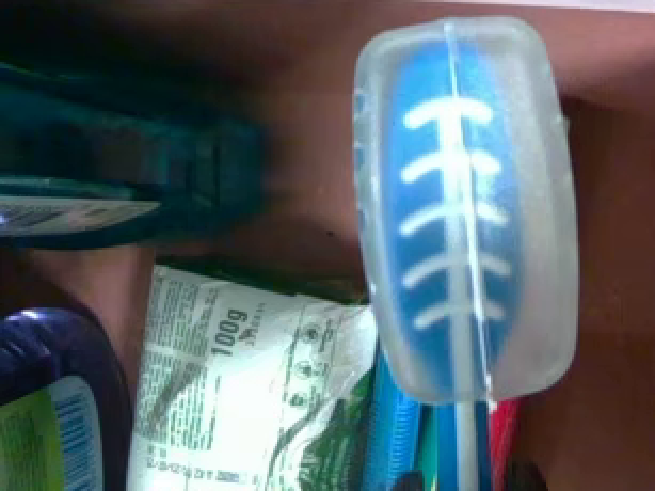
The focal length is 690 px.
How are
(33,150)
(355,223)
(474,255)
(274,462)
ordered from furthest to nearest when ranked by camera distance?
(355,223), (274,462), (33,150), (474,255)

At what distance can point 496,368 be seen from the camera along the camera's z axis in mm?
77

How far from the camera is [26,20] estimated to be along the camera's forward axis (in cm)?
13.9

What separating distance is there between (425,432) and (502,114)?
0.100 meters

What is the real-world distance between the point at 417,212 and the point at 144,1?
0.069 m

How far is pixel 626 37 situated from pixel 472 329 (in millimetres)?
58

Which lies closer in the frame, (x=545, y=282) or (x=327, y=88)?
(x=545, y=282)

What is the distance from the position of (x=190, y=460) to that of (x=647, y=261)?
0.118 metres

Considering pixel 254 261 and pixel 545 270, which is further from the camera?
pixel 254 261

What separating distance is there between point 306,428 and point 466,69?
0.340ft

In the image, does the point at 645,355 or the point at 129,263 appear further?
the point at 129,263

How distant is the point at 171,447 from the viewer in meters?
0.163

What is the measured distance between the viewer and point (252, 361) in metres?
0.157

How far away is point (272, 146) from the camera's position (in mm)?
188

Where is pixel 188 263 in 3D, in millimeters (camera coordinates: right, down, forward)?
(-32, 4, 174)

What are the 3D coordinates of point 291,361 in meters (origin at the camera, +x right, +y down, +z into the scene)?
(-0.007, 0.026, 0.156)

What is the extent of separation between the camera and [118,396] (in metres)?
0.195

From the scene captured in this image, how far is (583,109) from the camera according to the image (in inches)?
6.43

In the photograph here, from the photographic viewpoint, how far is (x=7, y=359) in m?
0.173

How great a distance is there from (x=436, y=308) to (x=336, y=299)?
0.261ft

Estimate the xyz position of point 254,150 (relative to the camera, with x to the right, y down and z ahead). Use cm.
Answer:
(-1.8, -2.4, 18.4)

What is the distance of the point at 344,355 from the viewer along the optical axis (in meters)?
0.156

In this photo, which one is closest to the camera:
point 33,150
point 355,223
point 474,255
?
point 474,255
